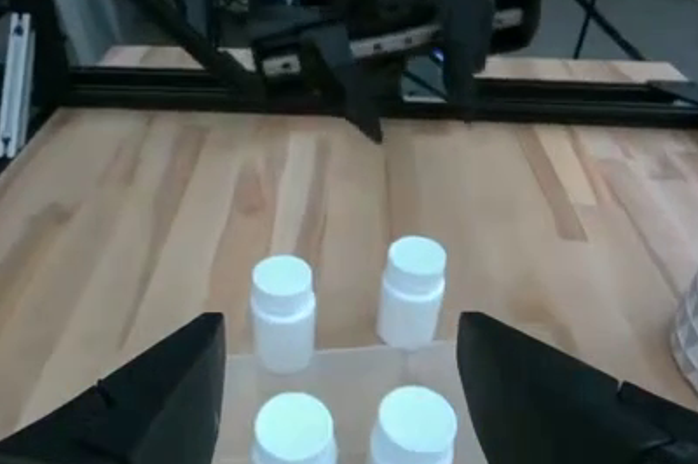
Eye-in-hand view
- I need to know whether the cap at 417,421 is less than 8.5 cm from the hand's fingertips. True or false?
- False.
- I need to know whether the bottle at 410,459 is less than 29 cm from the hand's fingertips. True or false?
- True.
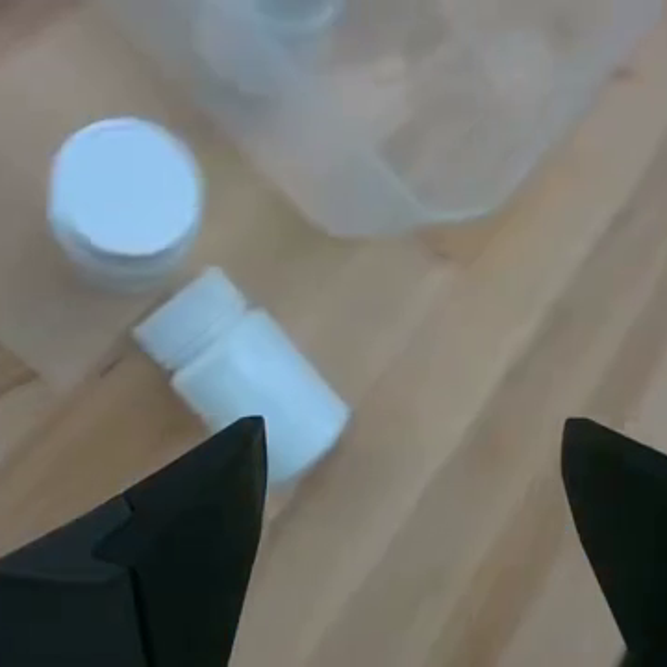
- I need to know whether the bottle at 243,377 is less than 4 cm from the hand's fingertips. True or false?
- False.
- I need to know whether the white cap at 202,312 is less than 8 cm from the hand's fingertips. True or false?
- False.
